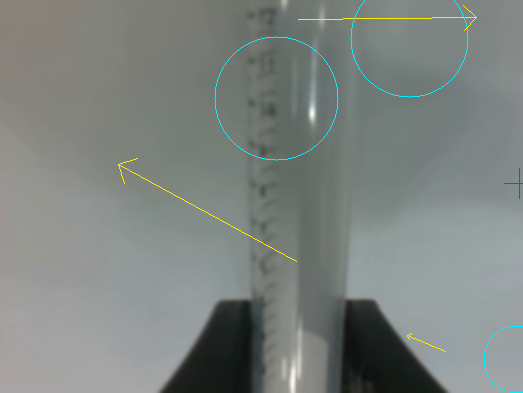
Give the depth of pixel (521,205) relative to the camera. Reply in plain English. Close to 12.9 centimeters.
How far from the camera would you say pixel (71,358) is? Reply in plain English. It's about 14.5 centimeters away.
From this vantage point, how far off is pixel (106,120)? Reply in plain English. 12.9 centimeters.
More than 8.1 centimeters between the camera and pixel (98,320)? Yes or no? Yes
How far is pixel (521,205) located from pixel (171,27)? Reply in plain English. Straight line: 7.6 centimeters.
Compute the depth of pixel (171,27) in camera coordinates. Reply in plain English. 12.2 centimeters.
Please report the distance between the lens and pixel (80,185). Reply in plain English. Pixel (80,185) sits about 13.3 centimeters away.
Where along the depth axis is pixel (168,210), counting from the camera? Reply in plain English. Close to 13.4 centimeters.
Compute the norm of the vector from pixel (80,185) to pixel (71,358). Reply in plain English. 4.0 centimeters
